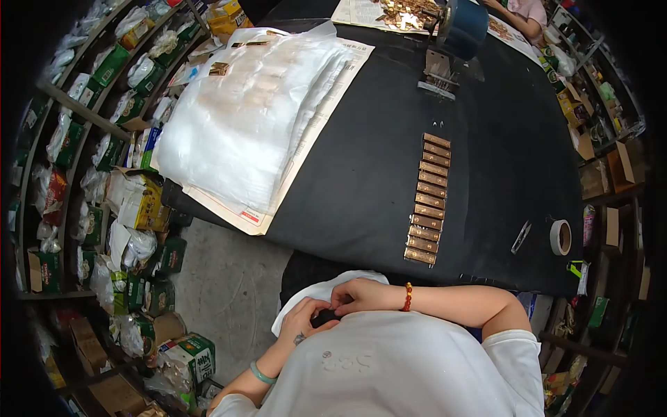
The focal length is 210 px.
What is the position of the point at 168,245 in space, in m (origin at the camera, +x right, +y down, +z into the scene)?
(-0.956, 0.160, 0.964)

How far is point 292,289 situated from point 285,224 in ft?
0.484

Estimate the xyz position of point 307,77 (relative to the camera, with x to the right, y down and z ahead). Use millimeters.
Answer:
(-44, -241, 307)

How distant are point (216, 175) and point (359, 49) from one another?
0.456m

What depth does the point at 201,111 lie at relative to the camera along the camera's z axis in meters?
0.338

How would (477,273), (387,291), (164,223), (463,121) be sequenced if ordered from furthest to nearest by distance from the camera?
(164,223)
(463,121)
(477,273)
(387,291)

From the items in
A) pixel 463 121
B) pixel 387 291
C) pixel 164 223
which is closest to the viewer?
pixel 387 291

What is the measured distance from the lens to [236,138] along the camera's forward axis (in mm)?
328

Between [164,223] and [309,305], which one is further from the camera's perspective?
[164,223]

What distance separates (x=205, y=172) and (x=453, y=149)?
0.496 meters

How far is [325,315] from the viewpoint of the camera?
34.3cm

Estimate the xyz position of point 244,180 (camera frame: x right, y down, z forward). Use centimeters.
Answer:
(-15.0, -6.4, 33.9)

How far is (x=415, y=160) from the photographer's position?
37.2cm

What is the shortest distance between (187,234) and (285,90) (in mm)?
1273

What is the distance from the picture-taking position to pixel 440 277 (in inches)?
13.46

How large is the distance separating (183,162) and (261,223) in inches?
8.54

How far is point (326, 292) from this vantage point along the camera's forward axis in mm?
394

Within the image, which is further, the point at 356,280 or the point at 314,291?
the point at 314,291

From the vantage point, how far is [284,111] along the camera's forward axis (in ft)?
1.022

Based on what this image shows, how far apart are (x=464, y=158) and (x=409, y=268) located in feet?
0.854

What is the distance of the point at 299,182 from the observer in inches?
14.97

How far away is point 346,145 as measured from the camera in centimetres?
38.4

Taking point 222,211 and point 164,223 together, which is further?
point 164,223
